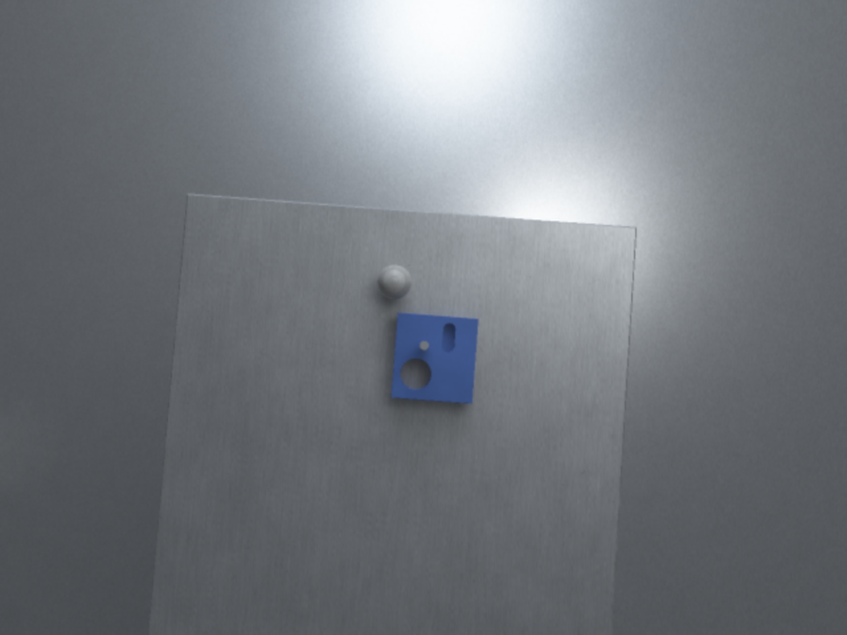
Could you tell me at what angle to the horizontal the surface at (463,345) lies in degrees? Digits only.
0
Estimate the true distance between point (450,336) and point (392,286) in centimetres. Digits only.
9
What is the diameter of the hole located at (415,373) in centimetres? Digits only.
4
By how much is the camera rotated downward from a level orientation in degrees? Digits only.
87
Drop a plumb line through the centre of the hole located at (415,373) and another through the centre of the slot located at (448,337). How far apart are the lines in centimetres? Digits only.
6
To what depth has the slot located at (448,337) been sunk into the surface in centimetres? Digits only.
1
